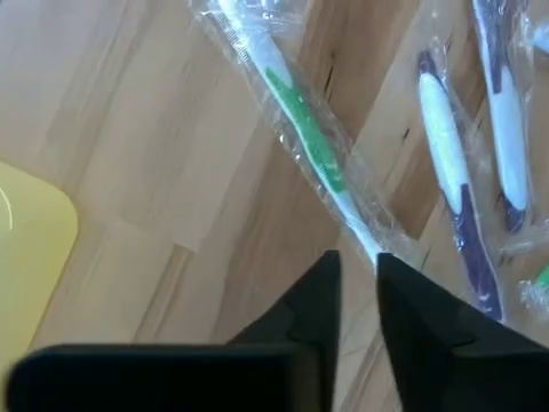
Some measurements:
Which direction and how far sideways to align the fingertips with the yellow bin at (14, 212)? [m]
0.143 m left to line up with the yellow bin at (14, 212).

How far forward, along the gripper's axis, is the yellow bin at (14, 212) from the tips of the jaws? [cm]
Looks like 5.0 cm.

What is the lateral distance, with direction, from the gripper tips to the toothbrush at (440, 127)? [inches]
Should be 1.5 in right.

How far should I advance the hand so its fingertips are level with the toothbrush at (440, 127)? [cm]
5.9 cm or so.

